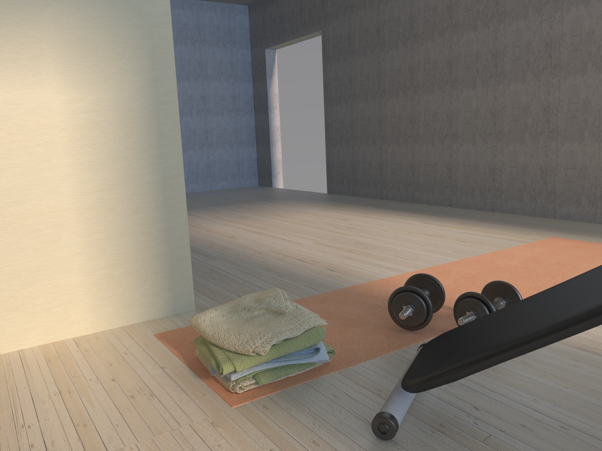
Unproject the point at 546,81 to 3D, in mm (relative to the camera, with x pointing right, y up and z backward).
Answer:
(1963, 1154, -4169)

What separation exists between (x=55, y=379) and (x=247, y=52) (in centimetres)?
708

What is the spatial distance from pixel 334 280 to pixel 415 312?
0.83 metres

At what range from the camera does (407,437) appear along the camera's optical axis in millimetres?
1308

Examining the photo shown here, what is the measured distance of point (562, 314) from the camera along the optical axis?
3.87ft

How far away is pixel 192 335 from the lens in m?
2.06

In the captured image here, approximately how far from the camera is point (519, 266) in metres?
2.85

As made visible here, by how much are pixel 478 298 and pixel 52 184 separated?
1.65 metres

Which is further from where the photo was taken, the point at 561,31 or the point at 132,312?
the point at 561,31

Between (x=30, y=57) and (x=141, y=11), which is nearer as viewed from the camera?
(x=30, y=57)

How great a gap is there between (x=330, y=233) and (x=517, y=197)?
1734 millimetres

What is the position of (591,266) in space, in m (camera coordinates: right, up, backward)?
(1.55, -0.22, -2.78)

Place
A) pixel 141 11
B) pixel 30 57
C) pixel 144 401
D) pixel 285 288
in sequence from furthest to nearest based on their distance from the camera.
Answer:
pixel 285 288, pixel 141 11, pixel 30 57, pixel 144 401

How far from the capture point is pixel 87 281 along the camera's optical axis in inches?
82.8

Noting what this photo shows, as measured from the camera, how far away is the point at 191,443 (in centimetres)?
133

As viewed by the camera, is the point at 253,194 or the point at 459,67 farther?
the point at 253,194

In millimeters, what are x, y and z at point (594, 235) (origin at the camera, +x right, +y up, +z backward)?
(2016, -67, -3580)

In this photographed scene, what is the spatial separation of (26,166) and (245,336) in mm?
1071

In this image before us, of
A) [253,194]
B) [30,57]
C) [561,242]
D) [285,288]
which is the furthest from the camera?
[253,194]

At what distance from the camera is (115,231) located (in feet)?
7.02

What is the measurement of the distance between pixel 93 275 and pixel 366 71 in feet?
15.0

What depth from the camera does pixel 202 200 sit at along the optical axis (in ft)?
22.0

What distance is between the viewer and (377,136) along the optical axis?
5922 millimetres
